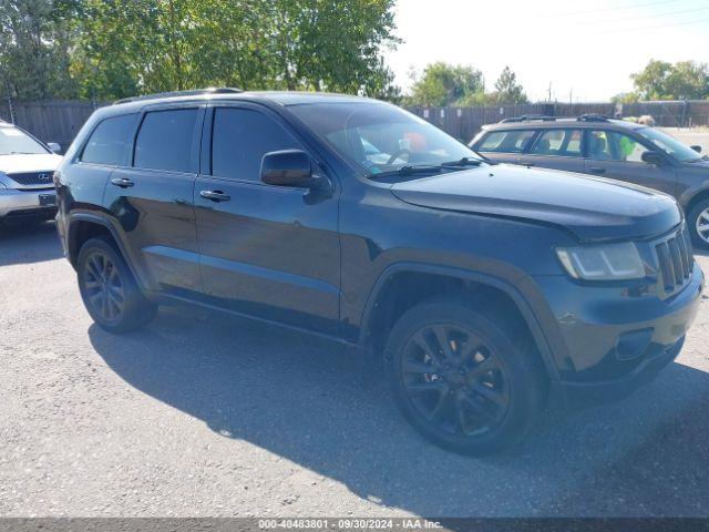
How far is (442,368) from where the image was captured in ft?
10.1

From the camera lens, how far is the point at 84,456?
3184mm

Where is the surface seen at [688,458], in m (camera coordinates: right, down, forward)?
(1.66, 0.96, 2.97)

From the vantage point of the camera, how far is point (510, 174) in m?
3.68

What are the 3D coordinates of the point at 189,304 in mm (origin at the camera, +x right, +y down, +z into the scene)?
(-1170, 272, 4254)

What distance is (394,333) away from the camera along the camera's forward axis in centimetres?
318

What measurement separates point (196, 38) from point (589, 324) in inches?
692

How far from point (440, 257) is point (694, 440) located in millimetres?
1679

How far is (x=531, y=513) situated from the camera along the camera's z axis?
264 centimetres

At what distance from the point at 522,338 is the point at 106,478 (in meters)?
2.16

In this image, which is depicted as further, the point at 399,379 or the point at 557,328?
the point at 399,379

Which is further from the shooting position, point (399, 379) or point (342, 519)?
point (399, 379)

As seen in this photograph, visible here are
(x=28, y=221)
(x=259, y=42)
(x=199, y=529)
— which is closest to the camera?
(x=199, y=529)

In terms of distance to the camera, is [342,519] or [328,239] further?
[328,239]

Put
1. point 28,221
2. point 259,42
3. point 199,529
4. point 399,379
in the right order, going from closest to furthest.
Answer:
point 199,529 < point 399,379 < point 28,221 < point 259,42

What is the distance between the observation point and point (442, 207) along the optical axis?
9.78ft

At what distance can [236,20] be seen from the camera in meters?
17.8

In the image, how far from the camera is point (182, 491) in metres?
2.87

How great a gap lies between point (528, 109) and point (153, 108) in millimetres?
31411

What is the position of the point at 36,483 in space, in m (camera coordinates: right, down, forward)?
(-1.57, 1.08, 2.95)

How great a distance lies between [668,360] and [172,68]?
731 inches

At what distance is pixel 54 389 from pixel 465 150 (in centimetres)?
330

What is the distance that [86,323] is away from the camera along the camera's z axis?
5.30m
